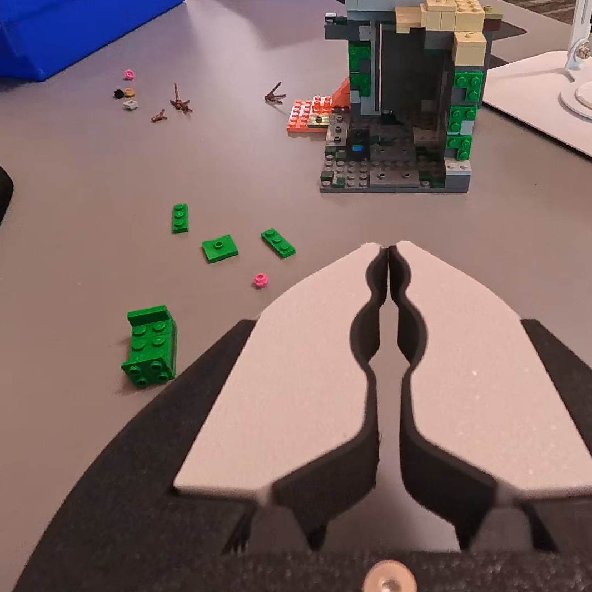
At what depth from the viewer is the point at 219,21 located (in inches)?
21.76

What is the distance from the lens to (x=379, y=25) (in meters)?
0.296

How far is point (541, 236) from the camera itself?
0.237 metres

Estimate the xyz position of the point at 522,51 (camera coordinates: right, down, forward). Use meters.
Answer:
(0.241, -0.260, 0.422)

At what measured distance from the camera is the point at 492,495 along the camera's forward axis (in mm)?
61

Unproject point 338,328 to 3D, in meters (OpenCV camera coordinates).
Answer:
(0.010, 0.006, 0.094)

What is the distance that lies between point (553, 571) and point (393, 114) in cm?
34.6

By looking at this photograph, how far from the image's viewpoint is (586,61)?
38.3 cm

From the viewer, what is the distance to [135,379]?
0.676ft

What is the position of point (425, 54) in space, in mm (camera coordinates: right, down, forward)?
(95, -175, 301)

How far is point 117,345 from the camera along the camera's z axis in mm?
228

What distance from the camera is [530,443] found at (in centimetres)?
6.4

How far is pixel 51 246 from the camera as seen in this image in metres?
0.284

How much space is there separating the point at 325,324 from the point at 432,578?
0.053 metres
